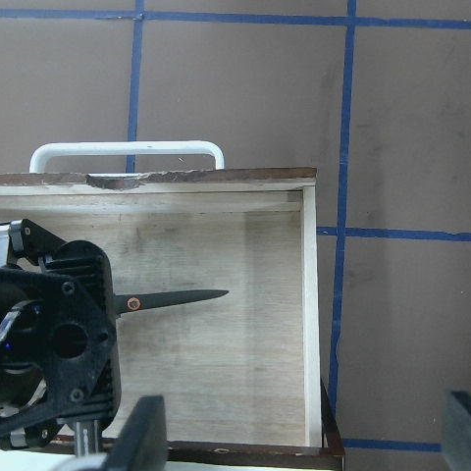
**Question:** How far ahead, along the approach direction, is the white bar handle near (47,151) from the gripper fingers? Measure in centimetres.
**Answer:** 23.5 centimetres

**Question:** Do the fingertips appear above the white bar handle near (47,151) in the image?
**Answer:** No

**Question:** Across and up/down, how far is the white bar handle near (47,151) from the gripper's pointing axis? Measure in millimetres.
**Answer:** Left by 200 millimetres / up by 106 millimetres

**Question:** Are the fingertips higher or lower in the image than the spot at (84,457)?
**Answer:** Higher

